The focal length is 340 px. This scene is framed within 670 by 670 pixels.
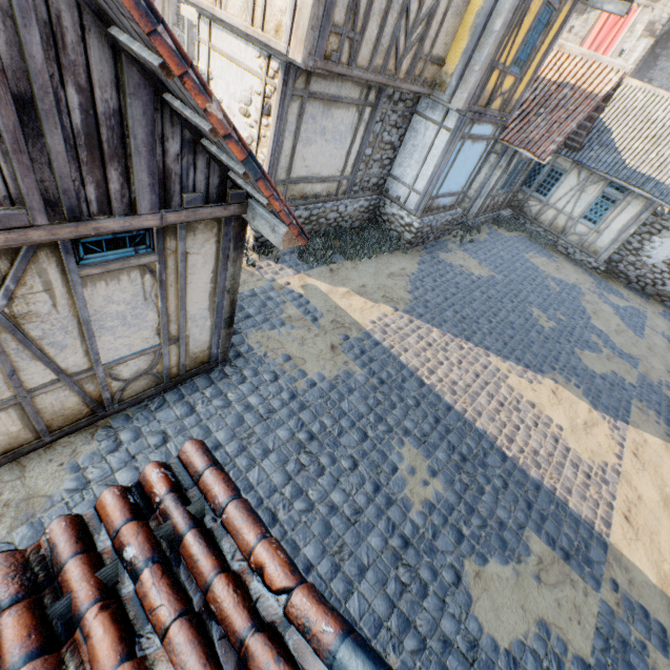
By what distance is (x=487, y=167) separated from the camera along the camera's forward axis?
43.4 ft

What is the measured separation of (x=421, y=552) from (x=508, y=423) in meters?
3.55

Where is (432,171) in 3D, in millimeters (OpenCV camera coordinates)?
(2876, -4800, 9918)

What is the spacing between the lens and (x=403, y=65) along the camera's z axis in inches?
290

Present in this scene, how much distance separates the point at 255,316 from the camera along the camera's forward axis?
22.8 feet

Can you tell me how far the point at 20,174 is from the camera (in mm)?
2168

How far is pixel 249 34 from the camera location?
6165mm

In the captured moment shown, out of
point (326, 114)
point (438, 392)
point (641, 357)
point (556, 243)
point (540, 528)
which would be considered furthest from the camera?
point (556, 243)

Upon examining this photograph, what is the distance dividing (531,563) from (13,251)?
7302mm

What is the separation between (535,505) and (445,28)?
393 inches

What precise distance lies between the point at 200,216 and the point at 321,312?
178 inches

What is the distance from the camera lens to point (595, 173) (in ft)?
47.9

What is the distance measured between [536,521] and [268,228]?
622 cm

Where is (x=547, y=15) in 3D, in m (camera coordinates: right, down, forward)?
(5.32, -8.02, 8.46)

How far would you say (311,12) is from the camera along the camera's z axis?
17.4ft

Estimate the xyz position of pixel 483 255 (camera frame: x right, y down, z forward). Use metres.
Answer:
(5.71, -3.08, 12.99)

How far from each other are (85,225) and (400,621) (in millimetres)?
5329

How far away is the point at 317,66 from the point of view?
5.87m

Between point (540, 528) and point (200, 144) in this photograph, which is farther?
point (540, 528)

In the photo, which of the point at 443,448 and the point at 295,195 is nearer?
the point at 443,448

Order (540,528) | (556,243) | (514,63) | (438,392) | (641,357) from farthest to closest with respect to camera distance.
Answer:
(556,243)
(641,357)
(514,63)
(438,392)
(540,528)

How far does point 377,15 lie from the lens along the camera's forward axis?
610 cm

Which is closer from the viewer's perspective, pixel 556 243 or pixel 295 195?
pixel 295 195
